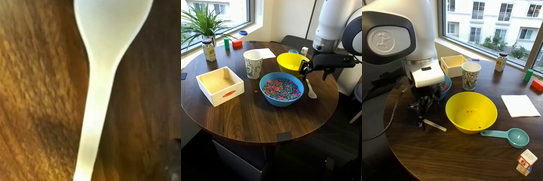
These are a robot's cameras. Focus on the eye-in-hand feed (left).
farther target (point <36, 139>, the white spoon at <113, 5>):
point <36, 139>
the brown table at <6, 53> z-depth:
18.2 cm
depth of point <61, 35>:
18.2 cm
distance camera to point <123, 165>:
21.7 cm
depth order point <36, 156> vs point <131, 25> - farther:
point <36, 156>
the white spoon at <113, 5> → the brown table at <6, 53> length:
6.2 cm
